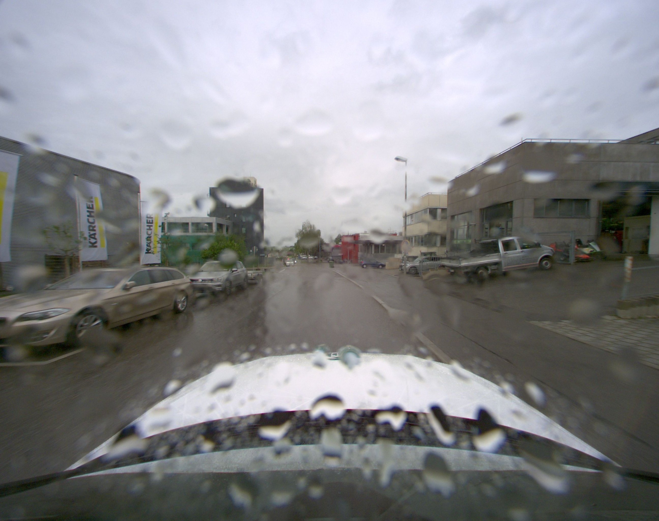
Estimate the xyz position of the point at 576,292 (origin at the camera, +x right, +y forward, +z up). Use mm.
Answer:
(7705, 7829, -1037)

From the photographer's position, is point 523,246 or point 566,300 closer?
point 566,300

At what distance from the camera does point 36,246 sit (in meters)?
13.7

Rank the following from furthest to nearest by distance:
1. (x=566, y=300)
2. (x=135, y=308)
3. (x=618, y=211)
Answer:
(x=618, y=211), (x=566, y=300), (x=135, y=308)

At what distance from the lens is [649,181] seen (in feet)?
52.1

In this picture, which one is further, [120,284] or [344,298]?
[344,298]

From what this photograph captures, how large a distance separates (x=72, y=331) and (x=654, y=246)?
29032 mm

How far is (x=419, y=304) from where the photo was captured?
7.99m

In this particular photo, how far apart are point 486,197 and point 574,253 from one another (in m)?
7.14

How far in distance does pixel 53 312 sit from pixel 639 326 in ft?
36.4

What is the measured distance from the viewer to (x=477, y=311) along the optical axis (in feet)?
22.2

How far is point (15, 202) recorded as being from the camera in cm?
927

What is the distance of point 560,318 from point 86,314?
10238mm

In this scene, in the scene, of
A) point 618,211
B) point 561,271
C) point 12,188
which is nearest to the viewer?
point 12,188

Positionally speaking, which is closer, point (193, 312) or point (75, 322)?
point (75, 322)

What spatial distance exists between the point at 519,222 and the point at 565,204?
3240 mm

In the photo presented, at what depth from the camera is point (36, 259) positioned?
13.7 m

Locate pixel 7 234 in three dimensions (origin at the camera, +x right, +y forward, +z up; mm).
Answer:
(-12143, 9169, 915)

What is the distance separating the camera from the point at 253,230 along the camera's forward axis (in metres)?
68.5

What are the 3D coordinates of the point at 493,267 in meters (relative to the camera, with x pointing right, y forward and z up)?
(8.34, 12.92, -0.45)

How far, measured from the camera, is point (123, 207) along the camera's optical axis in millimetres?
18515

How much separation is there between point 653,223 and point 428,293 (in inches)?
751

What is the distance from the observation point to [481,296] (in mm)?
8993
